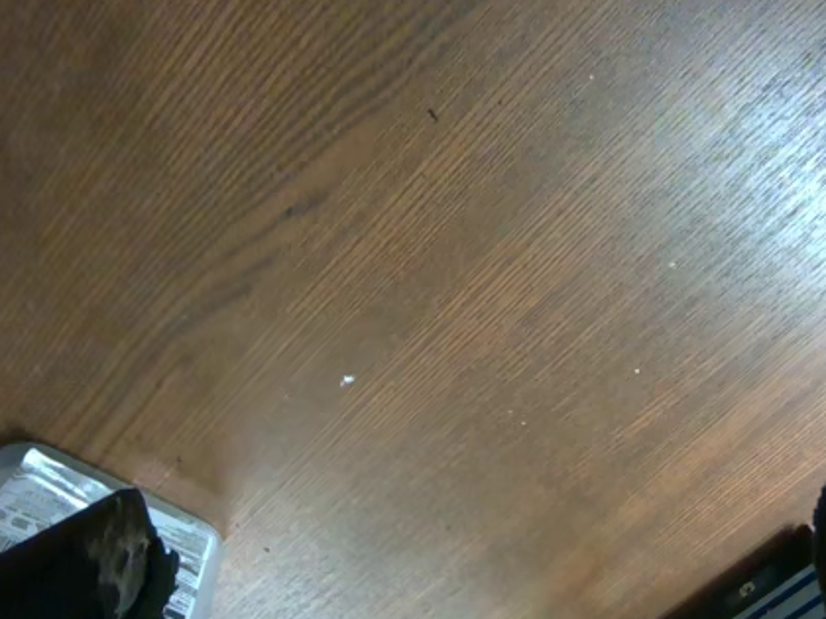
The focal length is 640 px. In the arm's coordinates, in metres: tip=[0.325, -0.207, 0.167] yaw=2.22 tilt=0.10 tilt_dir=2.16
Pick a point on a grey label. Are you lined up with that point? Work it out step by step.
Grey label: pixel (24, 507)
Going straight down, the gripper lands at: (419, 193)
Offset right in the picture ≈ -0.165 m
Offset up in the picture ≈ -0.116 m
Picture right, in the arm's axes = (cos(yaw), sin(yaw)) = (cos(2.22), sin(2.22)) = (-0.605, 0.797)
Picture up, in the arm's axes = (-sin(yaw), cos(yaw)) = (-0.797, -0.605)
Move = offset right × picture right + offset up × picture up = -0.165 × (-0.605, 0.797) + (-0.116) × (-0.797, -0.605) = (0.192, -0.061) m
Target = tip + move = (0.325, -0.207) + (0.192, -0.061) = (0.517, -0.268) m
Distance to move = √(0.192² + (-0.061)²) = 0.201 m
Lined up (within 0.02 m)? 0.201 ≥ 0.02, so no
